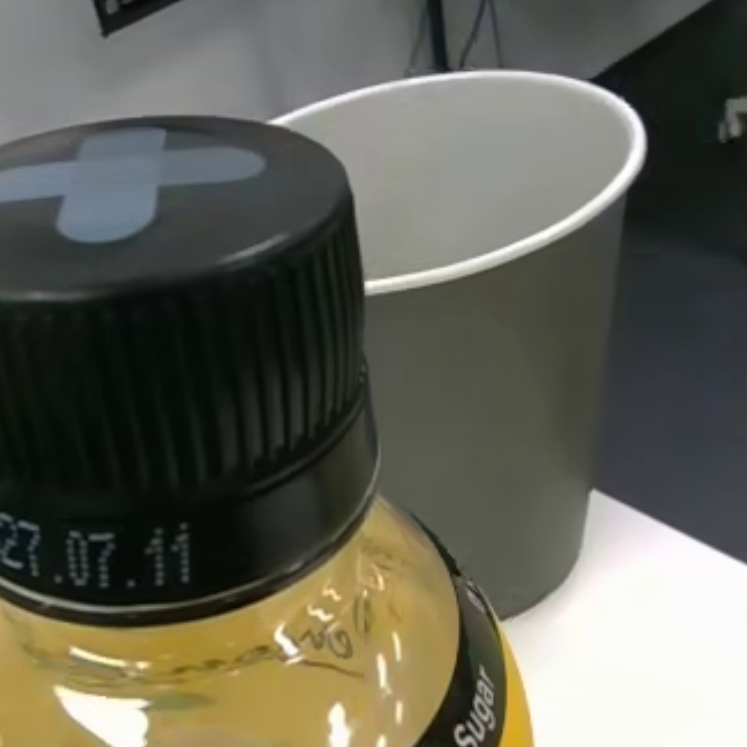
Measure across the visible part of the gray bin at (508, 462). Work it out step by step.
True size ≈ 25.5 cm
Edges: (448, 76), (579, 547)
Apparent size = √((579 - 448)² + (547 - 76)²) = 489 px
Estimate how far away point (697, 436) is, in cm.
154.6
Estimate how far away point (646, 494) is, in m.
1.485
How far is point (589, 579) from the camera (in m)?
0.489
